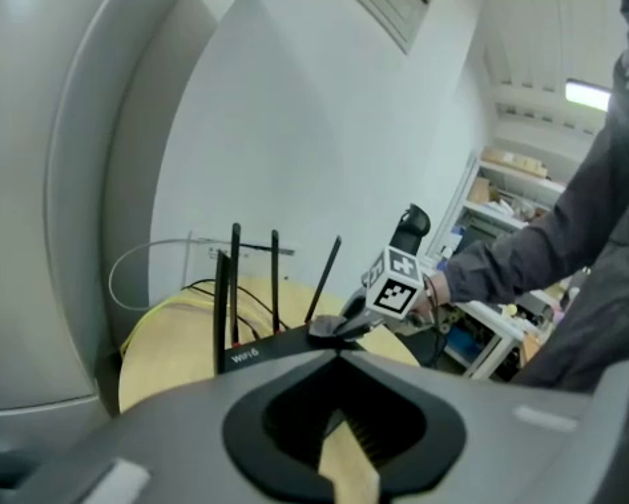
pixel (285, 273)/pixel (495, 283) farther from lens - pixel (285, 273)
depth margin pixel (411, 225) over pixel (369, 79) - 555 millimetres
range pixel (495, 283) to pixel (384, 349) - 292 millimetres
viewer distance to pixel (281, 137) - 450 millimetres
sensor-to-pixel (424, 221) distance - 1085 millimetres
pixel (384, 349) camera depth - 431 millimetres
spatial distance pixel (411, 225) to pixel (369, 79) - 761 millimetres
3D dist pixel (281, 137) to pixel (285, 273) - 390 millimetres
